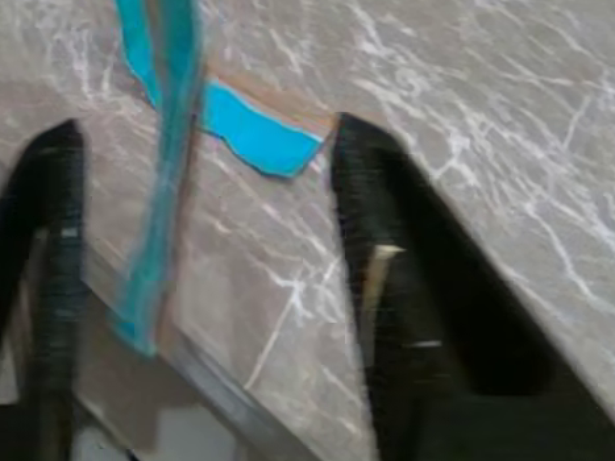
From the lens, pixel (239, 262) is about thirty-one centimetres away.
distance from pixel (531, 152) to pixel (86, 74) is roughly eighteen centimetres
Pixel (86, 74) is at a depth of thirty-four centimetres.
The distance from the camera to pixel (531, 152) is thirty-seven centimetres.
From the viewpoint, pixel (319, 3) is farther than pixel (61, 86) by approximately five centimetres.
